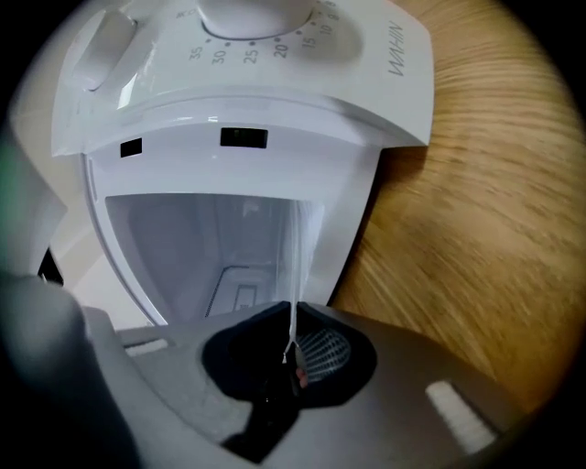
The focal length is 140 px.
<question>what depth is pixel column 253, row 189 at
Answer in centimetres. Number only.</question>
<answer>7.7</answer>
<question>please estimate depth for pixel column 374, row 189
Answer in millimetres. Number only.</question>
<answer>105</answer>
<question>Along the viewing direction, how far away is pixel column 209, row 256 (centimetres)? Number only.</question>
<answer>36.1</answer>
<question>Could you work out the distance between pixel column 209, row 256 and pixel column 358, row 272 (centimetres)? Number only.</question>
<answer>39.0</answer>
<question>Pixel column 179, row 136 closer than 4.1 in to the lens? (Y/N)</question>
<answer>Y</answer>
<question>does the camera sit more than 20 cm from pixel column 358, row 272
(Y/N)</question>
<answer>N</answer>
